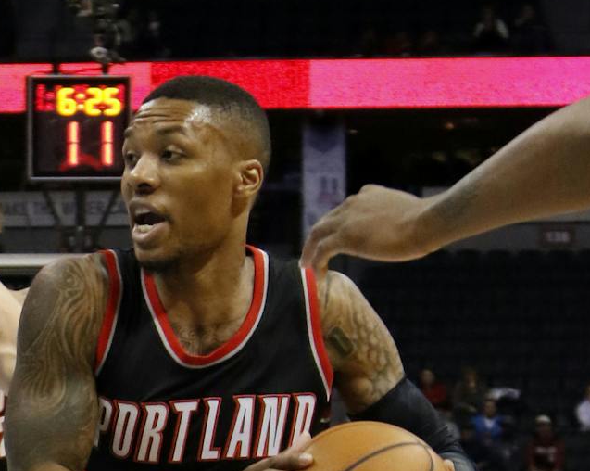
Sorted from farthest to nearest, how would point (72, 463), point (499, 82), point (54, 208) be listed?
point (499, 82), point (54, 208), point (72, 463)

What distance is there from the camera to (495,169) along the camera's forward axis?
236 cm

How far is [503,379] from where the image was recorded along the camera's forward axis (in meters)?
18.4

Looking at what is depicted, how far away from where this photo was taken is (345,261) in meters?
19.8

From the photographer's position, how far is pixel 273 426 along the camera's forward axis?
3461 millimetres

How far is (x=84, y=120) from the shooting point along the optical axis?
1118 cm

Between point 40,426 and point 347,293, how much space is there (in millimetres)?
749

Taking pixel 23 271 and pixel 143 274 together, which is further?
pixel 23 271

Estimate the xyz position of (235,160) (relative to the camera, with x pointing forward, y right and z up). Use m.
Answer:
(3.44, -0.12, 0.14)

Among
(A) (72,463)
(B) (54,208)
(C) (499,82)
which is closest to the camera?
(A) (72,463)

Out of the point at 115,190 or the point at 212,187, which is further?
the point at 115,190

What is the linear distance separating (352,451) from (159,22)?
18038 mm

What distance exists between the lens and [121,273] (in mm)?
3446

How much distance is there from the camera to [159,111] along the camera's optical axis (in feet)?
11.2

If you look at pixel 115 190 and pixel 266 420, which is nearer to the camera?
pixel 266 420

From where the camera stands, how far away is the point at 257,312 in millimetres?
3508

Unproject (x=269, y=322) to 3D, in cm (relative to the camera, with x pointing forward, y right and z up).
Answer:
(351, -5, -17)

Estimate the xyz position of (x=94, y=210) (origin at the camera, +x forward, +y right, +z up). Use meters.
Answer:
(20.44, -2.32, 0.30)

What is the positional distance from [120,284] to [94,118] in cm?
784

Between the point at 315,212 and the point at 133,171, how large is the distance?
678 inches

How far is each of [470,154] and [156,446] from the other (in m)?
20.4

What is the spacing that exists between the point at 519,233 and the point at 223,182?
17.4 meters

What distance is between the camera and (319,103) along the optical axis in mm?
19179
